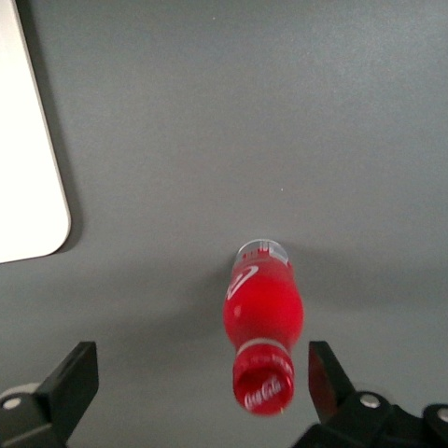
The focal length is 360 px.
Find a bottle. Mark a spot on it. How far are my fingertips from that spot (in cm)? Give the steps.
Where the fingertips would meet: at (199, 348), depth ~ 15.5 cm
Bottle: at (261, 322), depth ~ 18.7 cm
Forward = object depth - fingertip depth = 18.7 - 15.5 = 3.2 cm
Right of the fingertips ~ 3.1 cm
Down from the fingertips ~ -0.2 cm
Straight-line distance = sqrt(forward**2 + right**2 + down**2) = sqrt(3.2**2 + 3.1**2 + (-0.2)**2) = 4.5 cm
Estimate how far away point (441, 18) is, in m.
0.280
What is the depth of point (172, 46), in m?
0.300
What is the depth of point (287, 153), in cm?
30.7
